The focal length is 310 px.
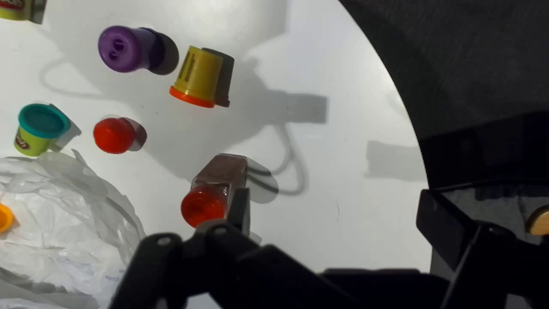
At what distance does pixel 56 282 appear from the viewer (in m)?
0.52

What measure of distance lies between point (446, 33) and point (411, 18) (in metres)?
0.12

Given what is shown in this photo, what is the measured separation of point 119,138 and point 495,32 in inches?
45.59

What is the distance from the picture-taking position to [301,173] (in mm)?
399

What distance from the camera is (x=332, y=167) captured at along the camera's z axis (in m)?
0.39

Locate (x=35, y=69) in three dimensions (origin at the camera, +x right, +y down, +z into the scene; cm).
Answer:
(-30.5, -11.0, 39.9)

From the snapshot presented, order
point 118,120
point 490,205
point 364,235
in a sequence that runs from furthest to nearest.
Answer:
point 490,205
point 364,235
point 118,120

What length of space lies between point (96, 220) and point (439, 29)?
43.81 inches

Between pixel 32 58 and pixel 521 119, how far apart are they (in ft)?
4.43

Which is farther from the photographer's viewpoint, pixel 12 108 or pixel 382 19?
pixel 382 19

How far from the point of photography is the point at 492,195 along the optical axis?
1208 mm

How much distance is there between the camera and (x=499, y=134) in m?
1.12

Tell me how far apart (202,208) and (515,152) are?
1.25 meters

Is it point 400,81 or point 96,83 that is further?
point 400,81

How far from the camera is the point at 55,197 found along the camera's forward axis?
0.40m

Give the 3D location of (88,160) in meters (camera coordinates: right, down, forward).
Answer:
(-0.260, 0.005, 0.436)

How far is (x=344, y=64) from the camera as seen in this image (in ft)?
1.13

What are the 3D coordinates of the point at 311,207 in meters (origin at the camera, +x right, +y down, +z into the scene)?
(0.047, 0.067, 0.415)

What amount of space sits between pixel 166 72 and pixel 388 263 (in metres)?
0.38

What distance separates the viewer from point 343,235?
424mm

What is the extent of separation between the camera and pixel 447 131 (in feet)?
3.76

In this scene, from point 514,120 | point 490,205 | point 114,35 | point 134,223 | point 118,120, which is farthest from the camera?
point 490,205

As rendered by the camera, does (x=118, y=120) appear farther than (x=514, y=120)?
No
